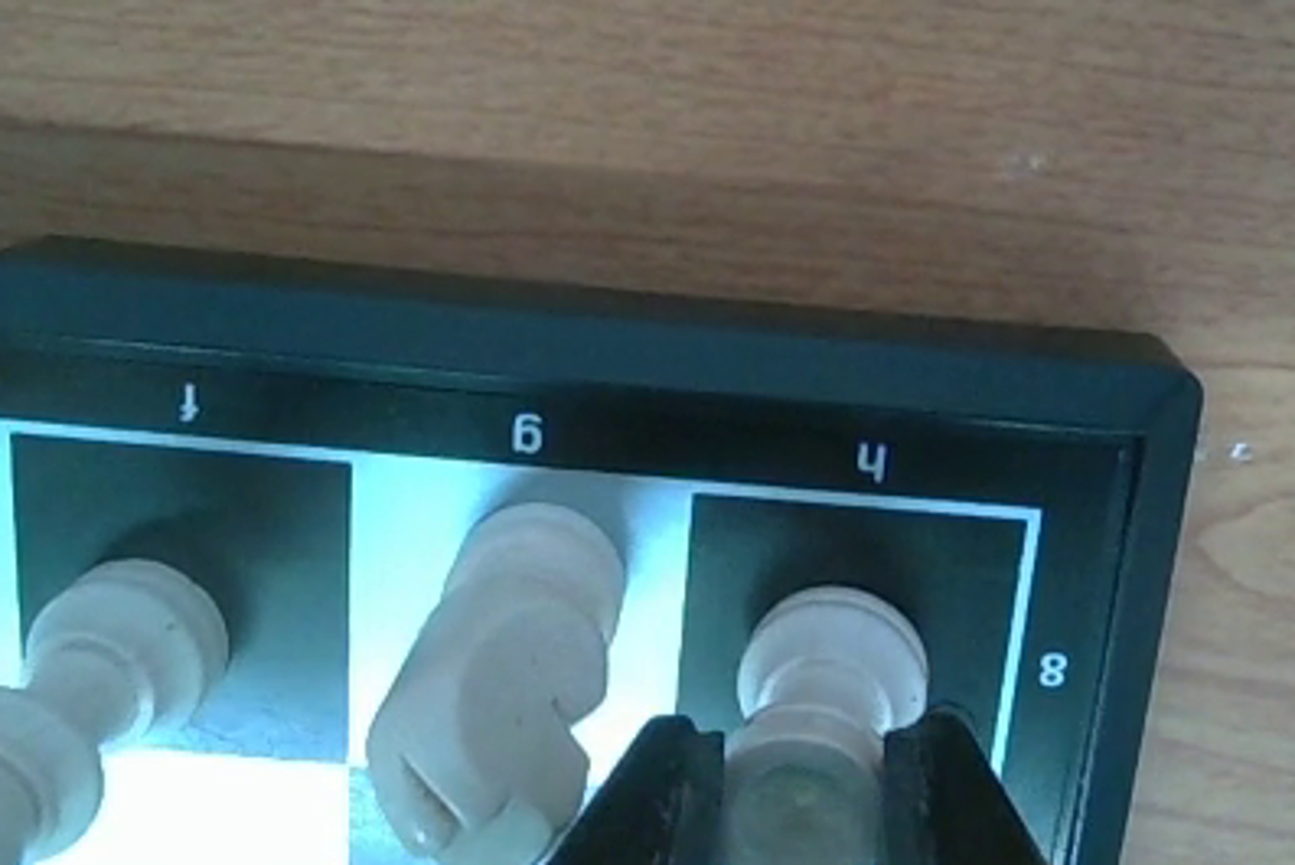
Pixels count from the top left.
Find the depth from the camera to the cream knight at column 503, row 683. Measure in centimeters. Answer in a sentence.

Relative to the camera, the cream knight at column 503, row 683 sits at a depth of 9.3 centimeters.

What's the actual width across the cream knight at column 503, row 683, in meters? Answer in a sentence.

A grasp on the cream knight at column 503, row 683 requires a jaw opening of about 0.014 meters.

